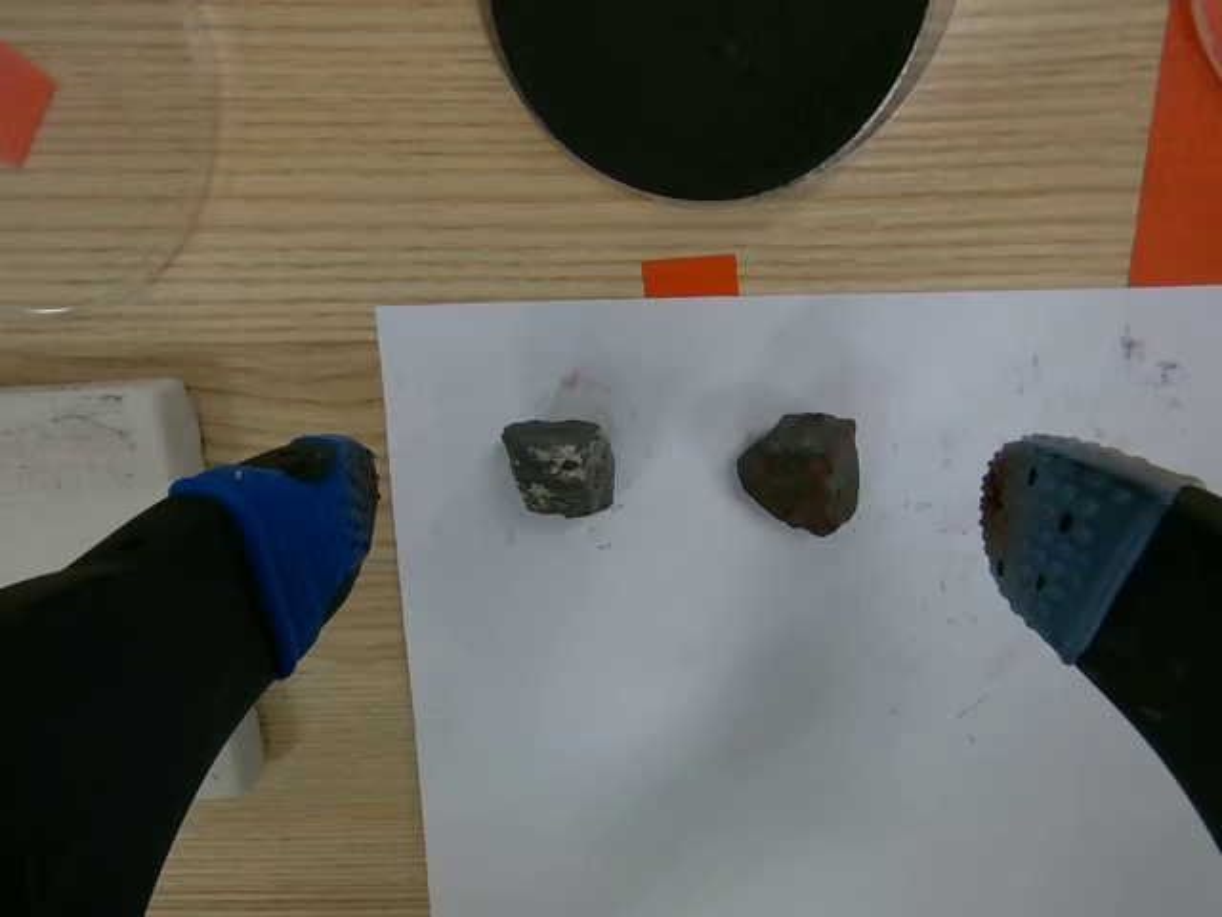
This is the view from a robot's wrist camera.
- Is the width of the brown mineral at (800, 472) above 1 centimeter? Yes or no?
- Yes
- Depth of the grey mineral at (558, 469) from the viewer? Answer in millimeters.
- 146 millimeters
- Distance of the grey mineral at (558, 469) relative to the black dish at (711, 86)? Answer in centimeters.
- 8.1 centimeters
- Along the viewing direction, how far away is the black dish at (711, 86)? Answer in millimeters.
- 147 millimeters
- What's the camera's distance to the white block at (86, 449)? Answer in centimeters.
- 15.8 centimeters
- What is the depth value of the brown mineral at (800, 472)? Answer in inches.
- 5.9 inches
